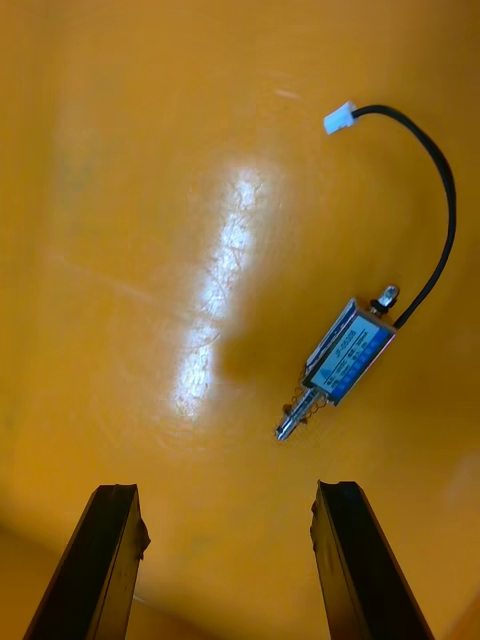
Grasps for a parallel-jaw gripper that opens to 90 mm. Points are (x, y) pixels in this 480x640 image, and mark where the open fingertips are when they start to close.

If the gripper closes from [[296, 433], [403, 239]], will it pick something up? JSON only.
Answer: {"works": true}

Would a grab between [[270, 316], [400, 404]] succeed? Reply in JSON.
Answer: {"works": true}

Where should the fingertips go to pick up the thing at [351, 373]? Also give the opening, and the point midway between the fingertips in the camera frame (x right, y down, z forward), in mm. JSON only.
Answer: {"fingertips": [[298, 312], [395, 378]], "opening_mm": 37, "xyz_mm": [36, 11, 123]}

